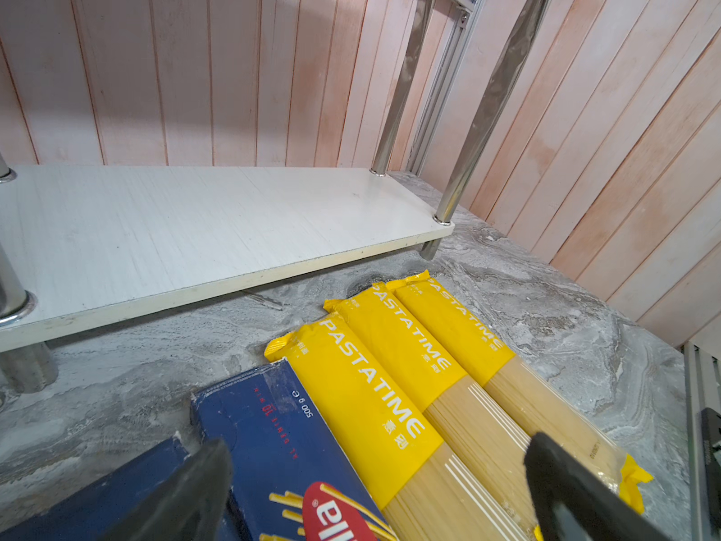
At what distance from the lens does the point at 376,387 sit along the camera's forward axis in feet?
0.804

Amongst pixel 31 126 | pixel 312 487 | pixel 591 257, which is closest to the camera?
pixel 312 487

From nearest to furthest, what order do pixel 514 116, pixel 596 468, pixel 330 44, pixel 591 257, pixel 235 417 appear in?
pixel 235 417 → pixel 596 468 → pixel 330 44 → pixel 591 257 → pixel 514 116

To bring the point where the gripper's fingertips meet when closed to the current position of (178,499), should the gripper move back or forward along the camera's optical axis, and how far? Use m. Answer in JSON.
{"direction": "back", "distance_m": 0.023}

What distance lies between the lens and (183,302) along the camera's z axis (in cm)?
22.9

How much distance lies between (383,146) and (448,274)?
8.84 inches

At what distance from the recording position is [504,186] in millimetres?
695

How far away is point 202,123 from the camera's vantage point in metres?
0.487

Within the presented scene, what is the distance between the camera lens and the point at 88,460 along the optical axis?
7.60 inches

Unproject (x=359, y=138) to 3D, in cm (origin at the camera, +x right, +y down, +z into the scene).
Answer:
(0.0, -28.2, 70.0)

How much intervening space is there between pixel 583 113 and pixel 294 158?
566 mm

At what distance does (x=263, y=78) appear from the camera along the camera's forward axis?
1.657 feet

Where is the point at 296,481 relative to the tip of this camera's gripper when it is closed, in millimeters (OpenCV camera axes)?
(-43, 63, 83)

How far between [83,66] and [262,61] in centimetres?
22.1

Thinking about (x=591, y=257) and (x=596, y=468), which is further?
(x=591, y=257)

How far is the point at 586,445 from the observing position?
26.6 cm

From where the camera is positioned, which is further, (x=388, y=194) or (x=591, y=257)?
(x=591, y=257)

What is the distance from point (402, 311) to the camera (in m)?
0.330

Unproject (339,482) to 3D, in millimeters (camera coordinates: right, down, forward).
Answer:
(-12, 120, 182)

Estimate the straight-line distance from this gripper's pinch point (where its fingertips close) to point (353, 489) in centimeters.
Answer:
11.4

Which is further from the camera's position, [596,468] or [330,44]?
[330,44]

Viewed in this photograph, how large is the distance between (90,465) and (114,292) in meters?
0.100

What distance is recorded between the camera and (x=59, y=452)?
0.193m

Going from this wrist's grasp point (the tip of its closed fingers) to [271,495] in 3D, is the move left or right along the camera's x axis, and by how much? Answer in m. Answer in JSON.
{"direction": "left", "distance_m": 0.055}

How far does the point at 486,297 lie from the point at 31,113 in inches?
24.24

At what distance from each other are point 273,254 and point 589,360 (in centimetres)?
44.4

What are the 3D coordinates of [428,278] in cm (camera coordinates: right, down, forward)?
(9.3, 1.1, 40.5)
